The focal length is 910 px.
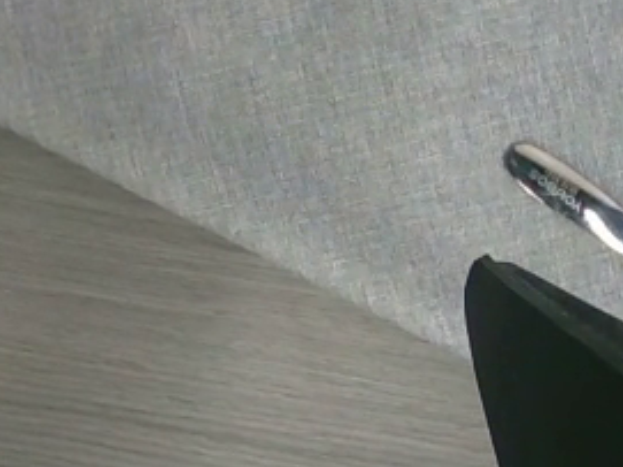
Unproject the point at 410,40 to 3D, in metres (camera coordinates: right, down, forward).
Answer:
(0.031, -0.061, 0.285)

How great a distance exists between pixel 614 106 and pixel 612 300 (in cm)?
6.3

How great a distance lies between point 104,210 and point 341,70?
0.293ft

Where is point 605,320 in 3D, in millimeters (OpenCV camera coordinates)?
(36, 10, 115)

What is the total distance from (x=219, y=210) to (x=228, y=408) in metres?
0.068

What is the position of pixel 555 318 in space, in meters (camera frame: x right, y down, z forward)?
(0.030, 0.010, 0.116)

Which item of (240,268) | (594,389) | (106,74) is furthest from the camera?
(240,268)

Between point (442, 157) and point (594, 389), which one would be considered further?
point (442, 157)

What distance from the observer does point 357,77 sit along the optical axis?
0.286 metres

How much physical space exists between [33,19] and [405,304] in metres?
0.151

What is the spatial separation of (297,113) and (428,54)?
4.5 centimetres

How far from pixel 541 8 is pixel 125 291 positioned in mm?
161

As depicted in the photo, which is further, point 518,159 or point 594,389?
point 518,159

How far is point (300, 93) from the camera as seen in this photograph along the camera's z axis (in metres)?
0.286

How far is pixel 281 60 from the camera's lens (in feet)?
0.932

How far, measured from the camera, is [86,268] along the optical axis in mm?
296

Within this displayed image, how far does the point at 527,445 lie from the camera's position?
0.127 m

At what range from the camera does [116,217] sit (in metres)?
0.293

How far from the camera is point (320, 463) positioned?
0.313 metres

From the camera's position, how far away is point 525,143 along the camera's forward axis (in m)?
0.293

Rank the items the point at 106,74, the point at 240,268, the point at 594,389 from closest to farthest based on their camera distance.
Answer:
the point at 594,389, the point at 106,74, the point at 240,268

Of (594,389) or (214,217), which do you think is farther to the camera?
(214,217)

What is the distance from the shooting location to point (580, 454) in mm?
109
